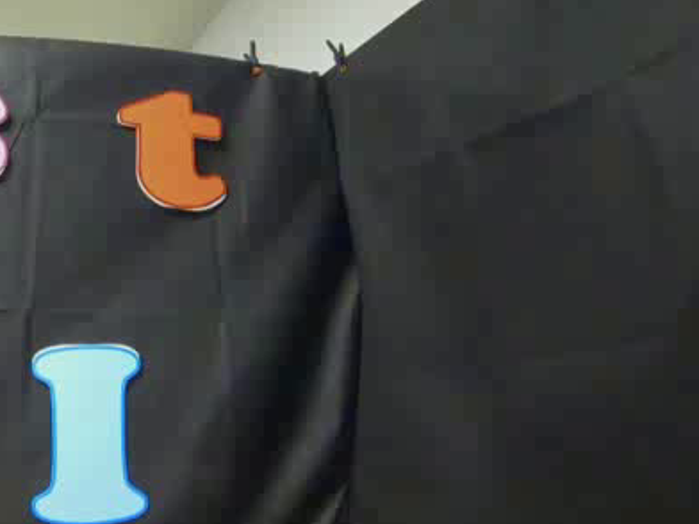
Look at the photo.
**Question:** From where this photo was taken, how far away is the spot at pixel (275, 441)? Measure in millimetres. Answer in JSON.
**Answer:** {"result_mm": 926}

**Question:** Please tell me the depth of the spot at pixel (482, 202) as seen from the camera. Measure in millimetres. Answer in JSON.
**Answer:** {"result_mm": 951}

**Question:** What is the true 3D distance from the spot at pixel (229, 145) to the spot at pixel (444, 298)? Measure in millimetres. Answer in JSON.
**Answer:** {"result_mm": 525}

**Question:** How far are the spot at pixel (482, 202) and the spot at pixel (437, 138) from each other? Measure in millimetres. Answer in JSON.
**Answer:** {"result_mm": 175}

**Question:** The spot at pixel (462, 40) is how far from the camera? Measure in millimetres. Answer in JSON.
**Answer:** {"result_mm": 1011}

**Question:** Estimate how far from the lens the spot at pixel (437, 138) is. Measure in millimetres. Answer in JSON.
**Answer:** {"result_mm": 1044}

